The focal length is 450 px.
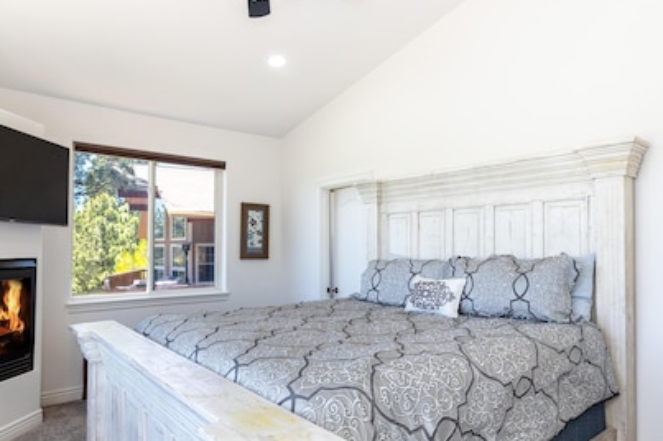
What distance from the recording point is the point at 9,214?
10.0 ft

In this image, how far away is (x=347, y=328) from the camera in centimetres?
225

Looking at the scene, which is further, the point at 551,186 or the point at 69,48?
the point at 69,48

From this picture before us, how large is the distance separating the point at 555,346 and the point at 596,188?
1000 mm

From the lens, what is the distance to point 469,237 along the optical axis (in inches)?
127

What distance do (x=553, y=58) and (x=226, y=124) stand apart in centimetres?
311

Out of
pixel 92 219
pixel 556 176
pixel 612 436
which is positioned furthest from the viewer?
pixel 92 219

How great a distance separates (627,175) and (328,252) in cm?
282

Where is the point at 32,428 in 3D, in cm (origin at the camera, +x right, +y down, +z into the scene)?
(-214, 150, 331)

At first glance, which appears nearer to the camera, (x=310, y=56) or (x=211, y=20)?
(x=211, y=20)

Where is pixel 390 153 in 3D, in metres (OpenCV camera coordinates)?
(0.53, -0.58, 4.00)

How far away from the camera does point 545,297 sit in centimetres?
241

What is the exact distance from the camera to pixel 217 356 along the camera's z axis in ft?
5.73

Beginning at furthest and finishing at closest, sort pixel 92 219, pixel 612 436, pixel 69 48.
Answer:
pixel 92 219
pixel 69 48
pixel 612 436

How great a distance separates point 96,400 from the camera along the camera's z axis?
2.37 metres

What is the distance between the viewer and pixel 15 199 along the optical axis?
3.11 meters

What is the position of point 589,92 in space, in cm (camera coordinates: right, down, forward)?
(156, -76, 268)

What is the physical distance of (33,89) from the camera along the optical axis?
3702 millimetres

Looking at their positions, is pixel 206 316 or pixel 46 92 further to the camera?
pixel 46 92

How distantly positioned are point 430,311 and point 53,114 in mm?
3403

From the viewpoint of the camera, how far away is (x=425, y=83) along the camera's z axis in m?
3.71

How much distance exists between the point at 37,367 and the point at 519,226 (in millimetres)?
3662

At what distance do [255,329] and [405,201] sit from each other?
201cm
